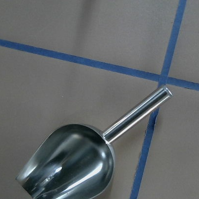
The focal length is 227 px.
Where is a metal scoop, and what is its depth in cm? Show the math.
Location: (71, 169)
Endpoints: (31, 196), (171, 93)
Span in pixels = √((171 − 31)² + (196 − 93)²) = 174 px
Actual span ≈ 23.0 cm
Depth = focal length × actual span / span in pixels = 227 × 23.0 / 174 = 30.0 cm
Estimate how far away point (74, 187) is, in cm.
29.7
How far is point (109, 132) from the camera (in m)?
0.275
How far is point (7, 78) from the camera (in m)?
0.337
